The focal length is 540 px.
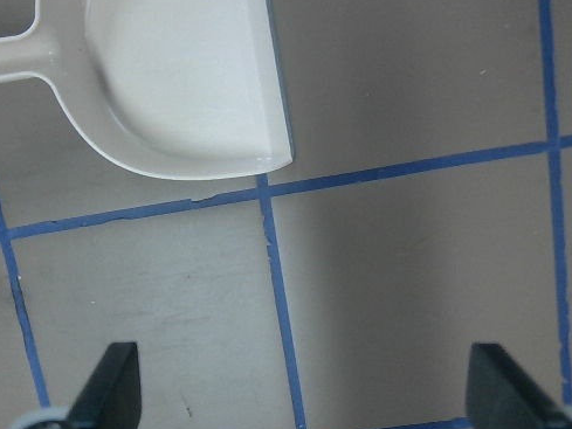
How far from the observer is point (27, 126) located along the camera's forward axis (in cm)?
46.9

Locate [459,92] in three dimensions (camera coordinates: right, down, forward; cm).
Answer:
(14.4, -10.1, 46.4)

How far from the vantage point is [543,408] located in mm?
112

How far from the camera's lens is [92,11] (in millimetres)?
464

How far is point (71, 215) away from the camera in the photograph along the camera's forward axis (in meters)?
0.47

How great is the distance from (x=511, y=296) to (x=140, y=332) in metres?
0.33

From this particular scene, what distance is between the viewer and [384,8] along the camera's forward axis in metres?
0.46

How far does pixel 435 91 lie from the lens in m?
0.46

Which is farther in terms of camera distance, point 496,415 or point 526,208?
point 526,208

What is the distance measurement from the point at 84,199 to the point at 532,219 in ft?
1.27

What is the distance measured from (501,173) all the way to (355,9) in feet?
0.60

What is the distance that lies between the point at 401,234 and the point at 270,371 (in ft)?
0.55

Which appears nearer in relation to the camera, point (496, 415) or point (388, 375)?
point (496, 415)

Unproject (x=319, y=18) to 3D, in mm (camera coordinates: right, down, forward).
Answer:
(28, -164, 459)

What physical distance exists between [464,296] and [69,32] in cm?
40.5

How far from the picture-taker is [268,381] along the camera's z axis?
0.48 m

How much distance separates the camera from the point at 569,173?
18.38 inches

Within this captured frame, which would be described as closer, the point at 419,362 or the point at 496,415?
the point at 496,415

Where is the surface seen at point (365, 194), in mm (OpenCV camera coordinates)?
(68, -17, 469)

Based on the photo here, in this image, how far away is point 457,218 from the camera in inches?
18.49

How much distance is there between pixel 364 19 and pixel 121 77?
0.696ft
